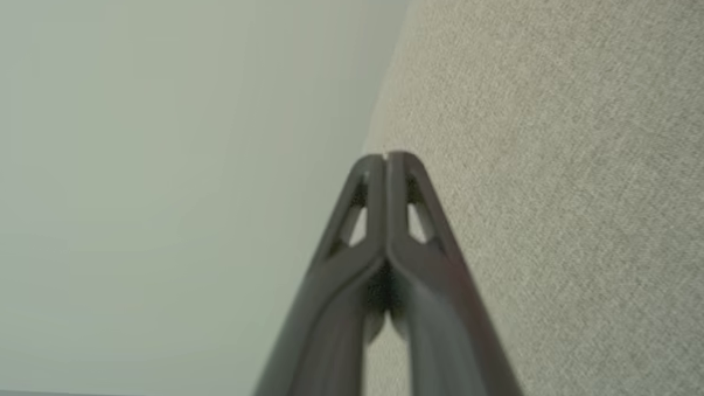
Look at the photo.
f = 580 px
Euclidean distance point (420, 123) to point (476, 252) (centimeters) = 12.2
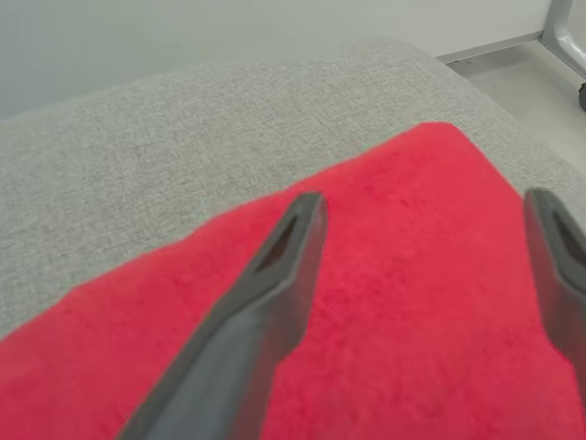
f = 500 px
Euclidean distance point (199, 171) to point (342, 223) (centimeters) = 13.0
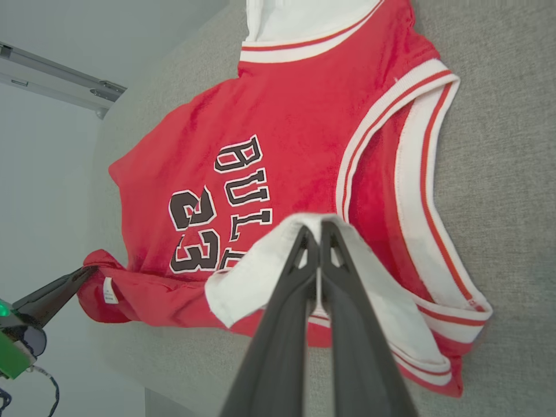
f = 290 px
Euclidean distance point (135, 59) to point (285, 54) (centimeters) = 92.3
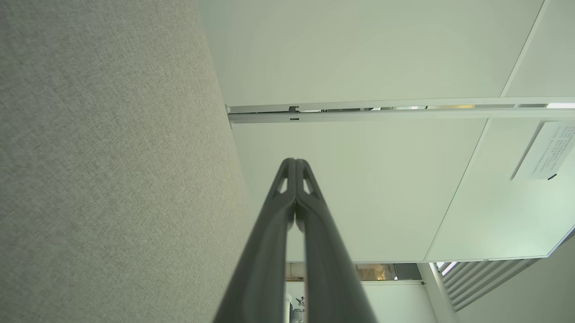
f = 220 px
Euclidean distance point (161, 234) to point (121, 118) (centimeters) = 12.2
